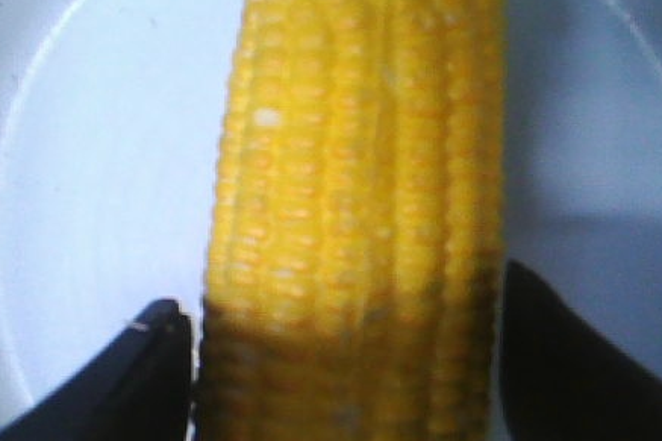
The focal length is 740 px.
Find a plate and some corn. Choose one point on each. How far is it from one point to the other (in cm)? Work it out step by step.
Plate: at (47, 178), depth ≈ 17.6 cm
Corn: at (355, 253), depth ≈ 9.9 cm
Difference across the image ≈ 7.0 cm
Depth difference = 17.6 − 9.9 = 7.7 cm
Total distance = √(difference across the image² + depth difference²) = √(7.0² + 7.7²) = 10.4 cm
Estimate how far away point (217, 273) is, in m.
0.108
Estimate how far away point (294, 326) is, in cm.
10.0
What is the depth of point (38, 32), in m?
0.173
